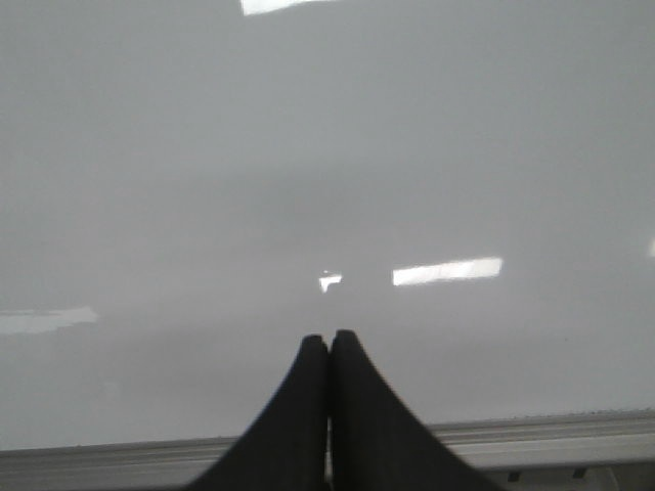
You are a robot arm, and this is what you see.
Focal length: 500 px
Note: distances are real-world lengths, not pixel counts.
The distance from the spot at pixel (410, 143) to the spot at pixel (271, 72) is 6.7 cm.
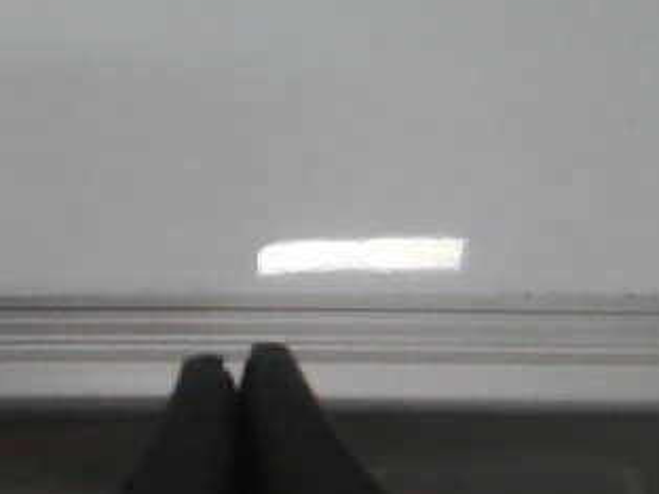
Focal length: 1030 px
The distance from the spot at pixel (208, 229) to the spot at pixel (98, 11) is 4.4 cm.
